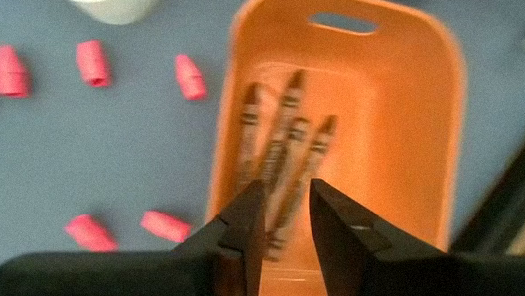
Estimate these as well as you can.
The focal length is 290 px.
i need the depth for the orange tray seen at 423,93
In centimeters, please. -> 14.3 cm.
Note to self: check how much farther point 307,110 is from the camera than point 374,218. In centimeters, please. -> 9.8 cm.
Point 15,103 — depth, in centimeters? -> 14.9 cm.
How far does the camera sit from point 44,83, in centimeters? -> 15.1 cm.
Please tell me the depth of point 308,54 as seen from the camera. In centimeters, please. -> 16.3 cm.
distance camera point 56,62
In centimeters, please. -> 15.2 cm.
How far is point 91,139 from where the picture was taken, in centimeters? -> 15.6 cm.
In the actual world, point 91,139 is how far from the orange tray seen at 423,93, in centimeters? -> 17.4 cm.
